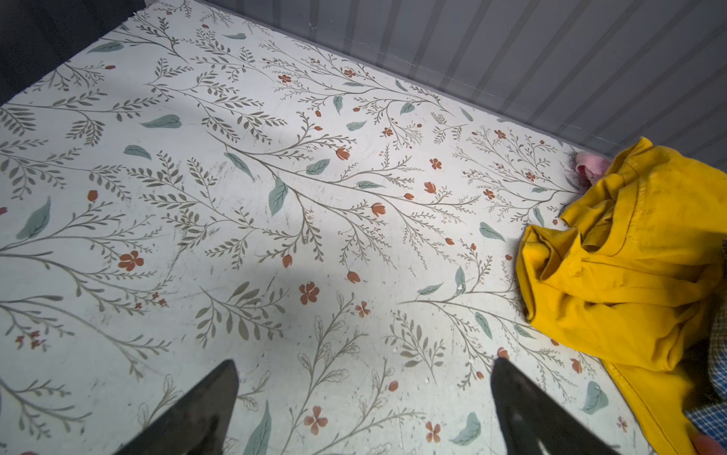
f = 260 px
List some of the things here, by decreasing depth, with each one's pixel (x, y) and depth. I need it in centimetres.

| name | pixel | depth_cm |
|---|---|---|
| pink cloth | [593, 166] | 36.1 |
| yellow cloth | [629, 286] | 26.7 |

